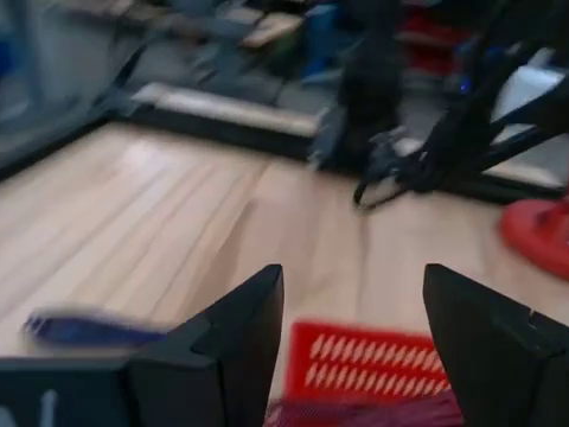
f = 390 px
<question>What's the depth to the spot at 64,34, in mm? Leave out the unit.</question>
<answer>3844</answer>
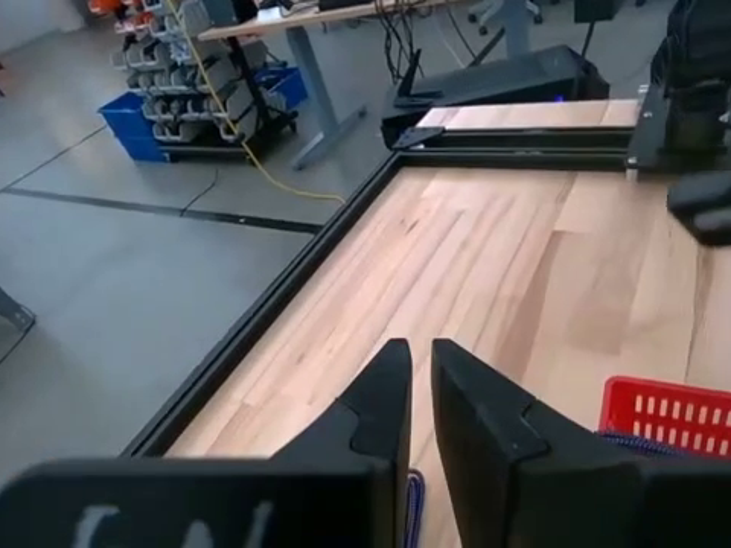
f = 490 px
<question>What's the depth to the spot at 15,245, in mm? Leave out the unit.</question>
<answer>3238</answer>
